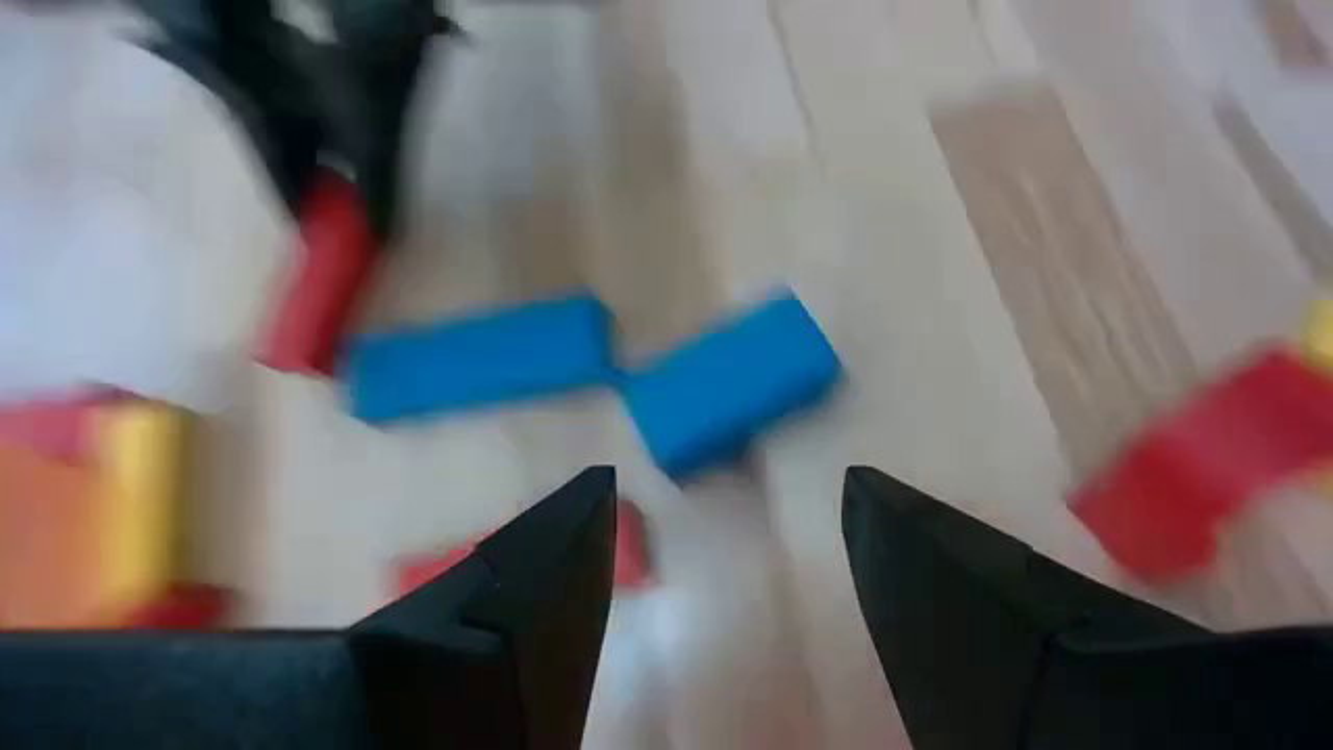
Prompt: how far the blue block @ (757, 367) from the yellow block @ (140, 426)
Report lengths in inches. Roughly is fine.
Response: 9

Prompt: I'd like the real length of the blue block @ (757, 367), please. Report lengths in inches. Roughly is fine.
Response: 2

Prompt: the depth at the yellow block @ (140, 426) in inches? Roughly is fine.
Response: 9

